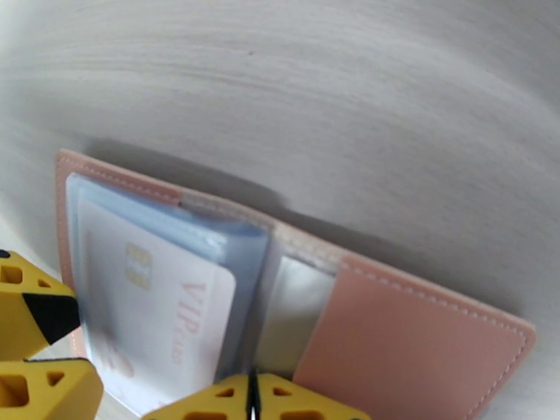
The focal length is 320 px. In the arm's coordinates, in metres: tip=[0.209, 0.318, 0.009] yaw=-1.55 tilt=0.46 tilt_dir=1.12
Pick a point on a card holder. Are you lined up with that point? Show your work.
Card holder: pixel (411, 352)
Going straight down, the gripper lands at: (269, 385)
Offset right in the image ≈ 0.039 m
Offset up in the image ≈ 0.025 m
Image right, in the arm's axes = (cos(yaw), sin(yaw)) = (cos(-1.55), sin(-1.55)) = (0.021, -1.000)
Image up, in the arm's axes = (-sin(yaw), cos(yaw)) = (1.000, 0.021)
Move = offset right × image right + offset up × image up = 0.039 × (0.021, -1.000) + 0.025 × (1.000, 0.021) = (0.026, -0.038) m
New position = tip + move = (0.209, 0.318) + (0.026, -0.038) = (0.235, 0.280) m
Length of the move = √(0.026² + (-0.038)²) = 0.046 m
Lined up (within 0.02 m)? 0.046 ≥ 0.02, so no
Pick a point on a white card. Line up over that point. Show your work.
White card: pixel (156, 302)
Going straight down, the gripper lands at: (269, 385)
Offset right in the image ≈ -0.026 m
Offset up in the image ≈ 0.033 m
Image right, in the arm's axes = (cos(yaw), sin(yaw)) = (cos(-1.55), sin(-1.55)) = (0.021, -1.000)
Image up, in the arm's axes = (-sin(yaw), cos(yaw)) = (1.000, 0.021)
Move = offset right × image right + offset up × image up = -0.026 × (0.021, -1.000) + 0.033 × (1.000, 0.021) = (0.032, 0.027) m
New position = tip + move = (0.209, 0.318) + (0.032, 0.027) = (0.241, 0.345) m
Length of the move = √(0.032² + 0.027²) = 0.042 m
Lined up already (within 0.02 m)? 0.042 ≥ 0.02, so no
